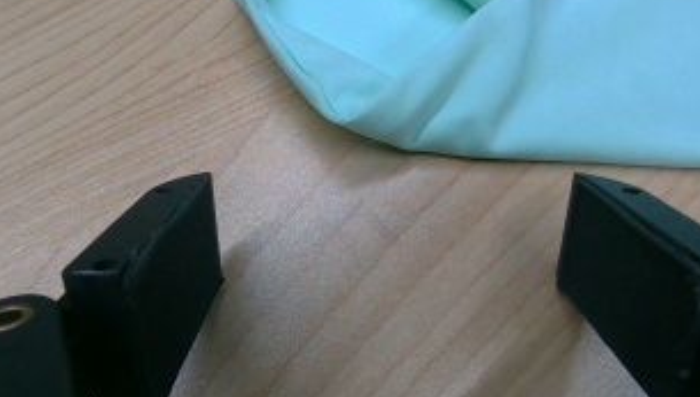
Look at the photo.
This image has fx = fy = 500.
**How far from the camera would you say the point at (79, 235) is? Use mm. Tell me briefly.**
Estimated at 108 millimetres.

**Give the depth of the point at (86, 159) relative to the camera. Use mm. Tell me briefly.**
Looks like 117 millimetres.

**What's the 3D distance the point at (86, 159) to the point at (496, 17)? Use mm. Answer in a sentence.**
It comes to 98 millimetres.

